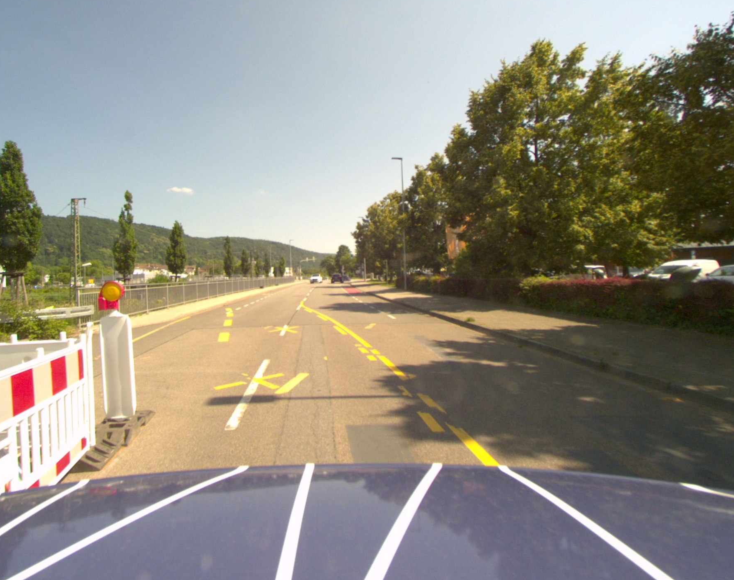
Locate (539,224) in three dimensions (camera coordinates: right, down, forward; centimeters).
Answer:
(616, -243, 1498)

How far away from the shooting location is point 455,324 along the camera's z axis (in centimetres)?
1201

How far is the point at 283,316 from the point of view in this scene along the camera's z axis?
14.8 m

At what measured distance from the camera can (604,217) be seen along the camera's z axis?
48.8 feet

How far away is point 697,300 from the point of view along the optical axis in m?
8.28

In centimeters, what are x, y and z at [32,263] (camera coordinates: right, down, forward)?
(-1105, -85, 1079)

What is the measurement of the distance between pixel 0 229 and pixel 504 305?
17.7 m

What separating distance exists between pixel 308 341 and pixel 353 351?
1.64 m

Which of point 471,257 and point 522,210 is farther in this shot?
point 471,257

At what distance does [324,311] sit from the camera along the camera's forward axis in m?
16.6

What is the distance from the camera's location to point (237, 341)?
31.0 ft

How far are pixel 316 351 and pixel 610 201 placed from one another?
46.3 feet

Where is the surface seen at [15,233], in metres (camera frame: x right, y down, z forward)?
(-10.95, -1.73, 10.06)

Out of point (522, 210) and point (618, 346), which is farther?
point (522, 210)

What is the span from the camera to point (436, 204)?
2954 cm

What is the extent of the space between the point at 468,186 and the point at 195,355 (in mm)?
13820

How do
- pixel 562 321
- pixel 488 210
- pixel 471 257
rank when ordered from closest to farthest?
pixel 562 321
pixel 488 210
pixel 471 257

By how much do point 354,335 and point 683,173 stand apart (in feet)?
25.0

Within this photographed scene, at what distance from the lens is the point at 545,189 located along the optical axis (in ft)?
50.2

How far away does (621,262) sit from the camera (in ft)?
52.6

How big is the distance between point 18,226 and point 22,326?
3840 mm

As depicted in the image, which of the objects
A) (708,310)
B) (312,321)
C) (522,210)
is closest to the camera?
(708,310)

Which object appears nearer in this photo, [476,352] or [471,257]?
[476,352]
